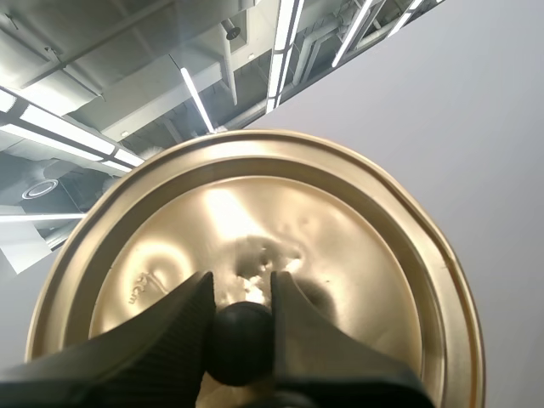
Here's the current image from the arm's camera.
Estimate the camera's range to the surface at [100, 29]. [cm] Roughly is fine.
about 168 centimetres
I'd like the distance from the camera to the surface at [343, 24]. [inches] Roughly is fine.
about 112 inches
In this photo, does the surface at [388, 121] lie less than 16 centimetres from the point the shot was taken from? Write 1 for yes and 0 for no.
0
